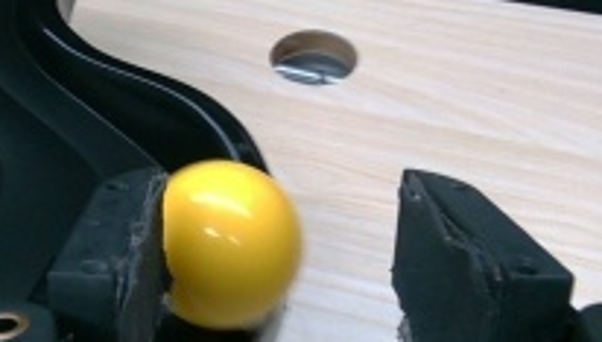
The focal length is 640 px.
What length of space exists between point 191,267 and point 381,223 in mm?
185

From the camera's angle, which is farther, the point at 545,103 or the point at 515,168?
the point at 545,103

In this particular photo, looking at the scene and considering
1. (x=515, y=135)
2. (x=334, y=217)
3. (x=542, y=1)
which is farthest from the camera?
(x=542, y=1)

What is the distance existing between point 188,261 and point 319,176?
196mm

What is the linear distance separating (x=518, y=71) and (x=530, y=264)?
315 mm

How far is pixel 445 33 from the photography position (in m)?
0.39

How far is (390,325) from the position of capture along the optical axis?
0.855ft

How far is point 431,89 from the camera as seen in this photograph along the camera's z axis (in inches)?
14.03

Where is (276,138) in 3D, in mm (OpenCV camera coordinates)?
(-14, -16, 327)

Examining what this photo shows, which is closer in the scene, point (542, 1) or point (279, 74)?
point (279, 74)

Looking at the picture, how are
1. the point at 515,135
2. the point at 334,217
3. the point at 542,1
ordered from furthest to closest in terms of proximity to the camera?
the point at 542,1, the point at 515,135, the point at 334,217

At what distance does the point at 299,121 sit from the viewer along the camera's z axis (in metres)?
0.34

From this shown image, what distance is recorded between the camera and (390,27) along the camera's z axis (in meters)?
0.39

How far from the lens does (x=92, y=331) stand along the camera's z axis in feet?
0.22

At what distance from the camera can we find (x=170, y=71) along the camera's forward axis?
1.175ft

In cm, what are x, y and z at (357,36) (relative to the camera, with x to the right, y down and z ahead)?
(3.2, -8.0, 38.4)

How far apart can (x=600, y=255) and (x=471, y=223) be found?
23.1 centimetres

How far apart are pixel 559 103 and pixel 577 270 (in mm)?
105

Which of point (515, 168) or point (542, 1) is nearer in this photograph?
point (515, 168)

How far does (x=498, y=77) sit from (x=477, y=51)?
24 millimetres

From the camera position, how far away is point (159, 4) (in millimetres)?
402

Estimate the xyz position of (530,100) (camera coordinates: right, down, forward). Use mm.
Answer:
(120, -37, 353)

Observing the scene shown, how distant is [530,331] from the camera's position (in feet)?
0.24
